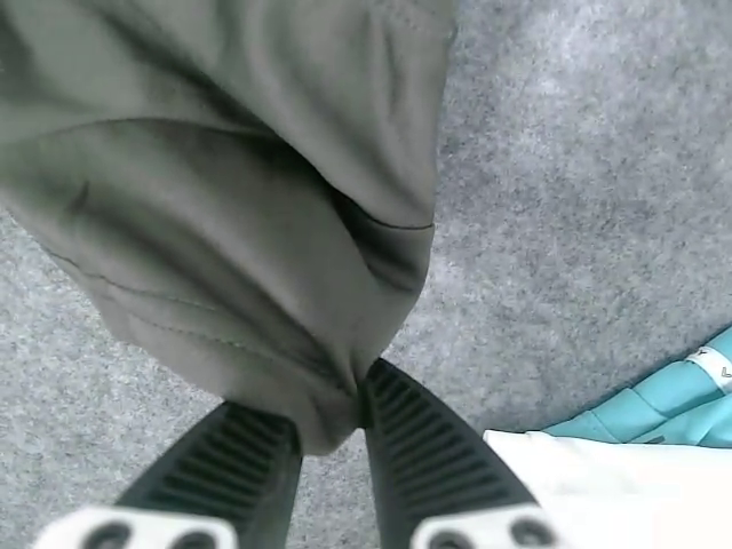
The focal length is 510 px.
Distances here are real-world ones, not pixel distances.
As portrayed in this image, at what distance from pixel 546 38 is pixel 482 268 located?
88mm

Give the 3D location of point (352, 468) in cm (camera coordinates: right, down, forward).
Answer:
(-1.1, 8.9, 23.8)

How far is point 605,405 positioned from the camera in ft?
0.753

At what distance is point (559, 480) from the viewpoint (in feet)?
0.689

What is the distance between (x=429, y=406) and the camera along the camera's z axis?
10.8 cm

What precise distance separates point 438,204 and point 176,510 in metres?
0.150

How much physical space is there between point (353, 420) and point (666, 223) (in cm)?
16.2

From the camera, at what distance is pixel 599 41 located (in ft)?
0.616

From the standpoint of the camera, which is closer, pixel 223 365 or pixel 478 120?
pixel 223 365

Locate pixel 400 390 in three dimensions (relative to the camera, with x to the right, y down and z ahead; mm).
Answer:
(5, 26, 115)

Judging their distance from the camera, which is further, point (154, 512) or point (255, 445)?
point (255, 445)

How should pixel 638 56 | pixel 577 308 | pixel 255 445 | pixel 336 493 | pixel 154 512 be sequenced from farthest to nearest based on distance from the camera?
pixel 336 493, pixel 577 308, pixel 638 56, pixel 255 445, pixel 154 512

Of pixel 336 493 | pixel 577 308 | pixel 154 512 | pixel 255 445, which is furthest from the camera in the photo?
pixel 336 493

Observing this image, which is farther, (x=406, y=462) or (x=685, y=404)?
(x=685, y=404)

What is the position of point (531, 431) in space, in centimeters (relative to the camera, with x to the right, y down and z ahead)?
(7.1, 7.2, 23.7)

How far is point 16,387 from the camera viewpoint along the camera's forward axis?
21.4 cm

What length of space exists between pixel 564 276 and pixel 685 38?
9.8cm

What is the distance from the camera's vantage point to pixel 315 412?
115 mm

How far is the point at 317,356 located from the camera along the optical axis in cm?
11.7

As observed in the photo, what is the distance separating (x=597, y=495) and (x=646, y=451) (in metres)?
0.030

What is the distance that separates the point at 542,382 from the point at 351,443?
90 mm

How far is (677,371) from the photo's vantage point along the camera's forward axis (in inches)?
8.82

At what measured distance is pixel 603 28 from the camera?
0.186 metres
